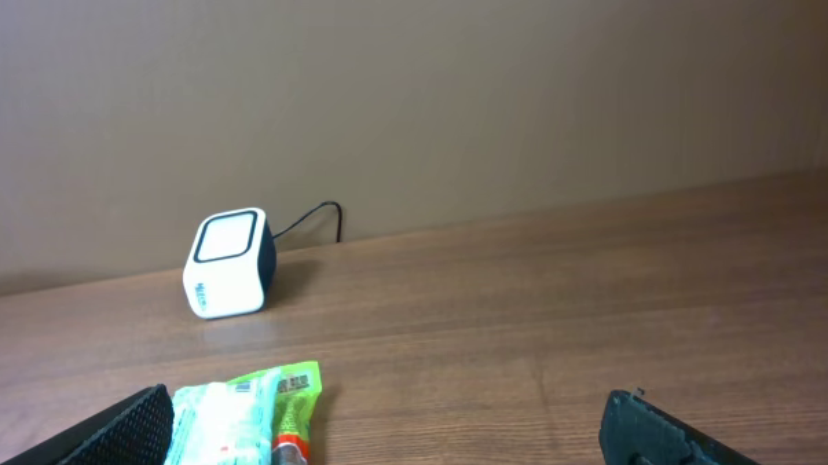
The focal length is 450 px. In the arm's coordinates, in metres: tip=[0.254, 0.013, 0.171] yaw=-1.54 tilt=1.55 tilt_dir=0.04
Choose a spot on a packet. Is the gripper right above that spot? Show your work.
Packet: at (300, 385)
Going straight down, the gripper lands: below the picture
Gap right in the picture ≈ -0.101 m
Gap up in the picture ≈ 0.194 m
Picture right, in the arm's axes = (cos(yaw), sin(yaw)) = (cos(-1.54), sin(-1.54)) = (0.031, -1.000)
Picture up, in the arm's axes = (-sin(yaw), cos(yaw)) = (1.000, 0.031)
Move = gap right × picture right + gap up × picture up = -0.101 × (0.031, -1.000) + 0.194 × (1.000, 0.031) = (0.191, 0.107) m
Goal = tip + move = (0.254, 0.013) + (0.191, 0.107) = (0.445, 0.120) m
Distance to move = √(0.191² + 0.107²) = 0.219 m
Lined up (within 0.02 m)? 0.219 ≥ 0.02, so no
